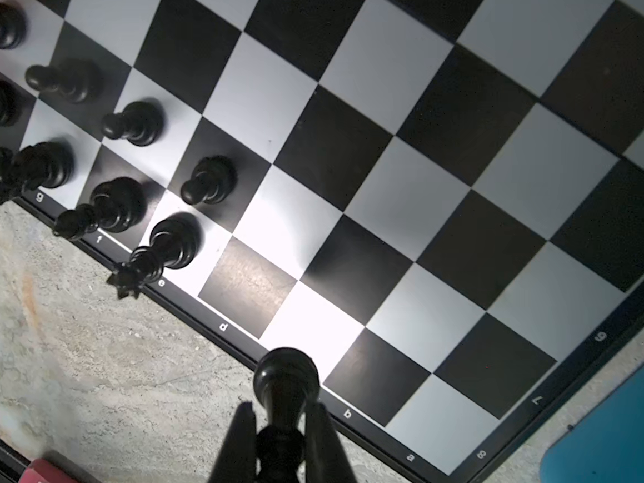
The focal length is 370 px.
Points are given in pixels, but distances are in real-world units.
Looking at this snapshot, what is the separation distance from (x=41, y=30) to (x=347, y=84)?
119 millimetres

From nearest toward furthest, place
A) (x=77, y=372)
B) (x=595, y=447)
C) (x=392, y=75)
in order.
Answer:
(x=392, y=75) → (x=595, y=447) → (x=77, y=372)

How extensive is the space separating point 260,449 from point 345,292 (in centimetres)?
7.1

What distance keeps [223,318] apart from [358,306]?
57 mm

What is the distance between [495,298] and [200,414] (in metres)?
0.150

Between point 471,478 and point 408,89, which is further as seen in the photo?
point 471,478

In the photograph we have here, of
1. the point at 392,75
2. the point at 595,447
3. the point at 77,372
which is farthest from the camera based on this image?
the point at 77,372

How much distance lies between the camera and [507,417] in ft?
0.536

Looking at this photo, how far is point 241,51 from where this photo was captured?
0.126 metres

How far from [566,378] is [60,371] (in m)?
0.238

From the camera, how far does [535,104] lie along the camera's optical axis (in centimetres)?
12.7

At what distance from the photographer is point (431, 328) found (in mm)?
154

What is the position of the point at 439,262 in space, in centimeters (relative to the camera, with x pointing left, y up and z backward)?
(-4.2, -0.6, -14.6)

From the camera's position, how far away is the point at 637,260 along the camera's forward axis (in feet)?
0.463

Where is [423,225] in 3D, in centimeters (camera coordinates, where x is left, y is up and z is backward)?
(-3.6, 0.6, -14.2)

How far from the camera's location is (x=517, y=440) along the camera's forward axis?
166 millimetres

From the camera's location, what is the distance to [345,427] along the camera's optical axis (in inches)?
6.70

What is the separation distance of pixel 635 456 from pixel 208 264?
169 millimetres

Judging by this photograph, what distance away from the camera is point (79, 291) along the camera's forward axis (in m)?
0.181

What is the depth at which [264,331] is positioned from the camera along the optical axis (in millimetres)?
160

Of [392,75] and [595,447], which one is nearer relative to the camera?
[392,75]

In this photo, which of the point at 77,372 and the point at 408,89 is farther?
the point at 77,372

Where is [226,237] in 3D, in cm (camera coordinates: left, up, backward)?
(3.8, 0.2, -14.8)
